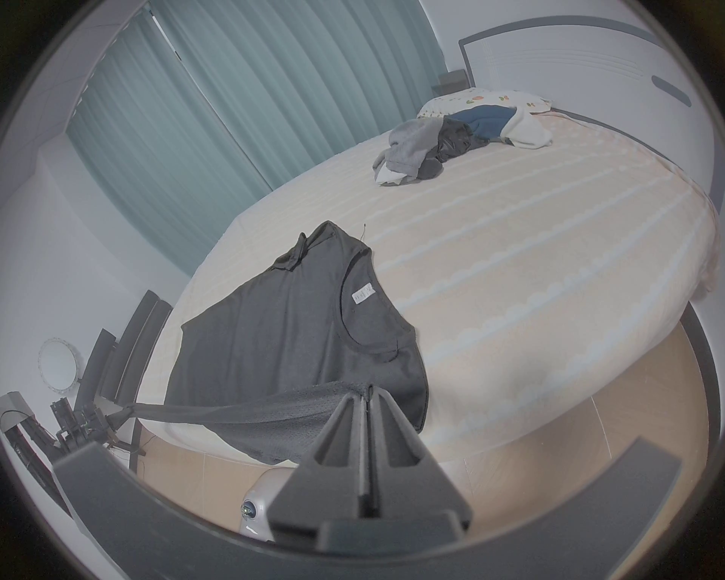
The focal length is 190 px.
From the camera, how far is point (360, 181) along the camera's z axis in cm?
57.2

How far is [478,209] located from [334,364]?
0.325 metres

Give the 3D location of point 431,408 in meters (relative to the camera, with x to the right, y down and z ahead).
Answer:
(0.065, 0.111, 0.160)

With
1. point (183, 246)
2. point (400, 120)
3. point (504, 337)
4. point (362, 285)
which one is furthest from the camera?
point (183, 246)

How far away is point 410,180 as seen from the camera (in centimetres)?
43.8

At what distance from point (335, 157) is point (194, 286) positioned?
3.511 feet

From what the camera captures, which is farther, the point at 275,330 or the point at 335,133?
the point at 335,133

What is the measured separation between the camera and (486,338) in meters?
0.173

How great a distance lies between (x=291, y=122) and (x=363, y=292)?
1.586 meters

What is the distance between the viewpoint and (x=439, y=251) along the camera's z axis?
26.7 centimetres

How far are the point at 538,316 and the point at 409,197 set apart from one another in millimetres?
333

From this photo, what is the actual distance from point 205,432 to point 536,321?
0.503 meters

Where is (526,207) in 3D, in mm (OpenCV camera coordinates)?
(261, -130, 239)

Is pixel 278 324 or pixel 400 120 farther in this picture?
pixel 400 120

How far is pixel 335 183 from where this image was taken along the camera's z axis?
665mm

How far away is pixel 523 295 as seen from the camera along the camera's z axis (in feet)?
0.581

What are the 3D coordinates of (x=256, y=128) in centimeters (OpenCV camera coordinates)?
(-79.1, -121.7, 109.6)

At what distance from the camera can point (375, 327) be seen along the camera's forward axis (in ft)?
0.772

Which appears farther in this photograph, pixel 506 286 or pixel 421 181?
pixel 421 181

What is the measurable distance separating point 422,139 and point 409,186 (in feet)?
0.395

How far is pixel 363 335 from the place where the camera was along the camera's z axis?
236 mm

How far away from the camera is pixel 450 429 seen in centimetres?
14.5

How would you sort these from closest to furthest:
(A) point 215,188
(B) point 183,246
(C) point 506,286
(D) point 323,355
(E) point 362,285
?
1. (C) point 506,286
2. (D) point 323,355
3. (E) point 362,285
4. (A) point 215,188
5. (B) point 183,246
